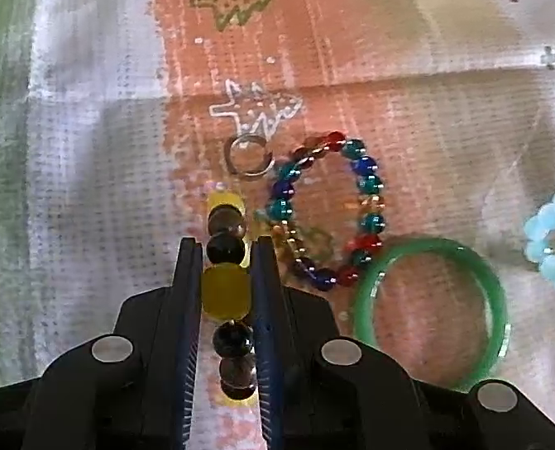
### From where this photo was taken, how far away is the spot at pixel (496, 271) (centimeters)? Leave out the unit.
22.8

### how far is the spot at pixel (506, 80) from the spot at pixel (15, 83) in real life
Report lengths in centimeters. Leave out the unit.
26.3

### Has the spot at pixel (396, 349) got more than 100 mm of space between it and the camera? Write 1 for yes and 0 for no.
1

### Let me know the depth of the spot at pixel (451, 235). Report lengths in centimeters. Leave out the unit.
22.9

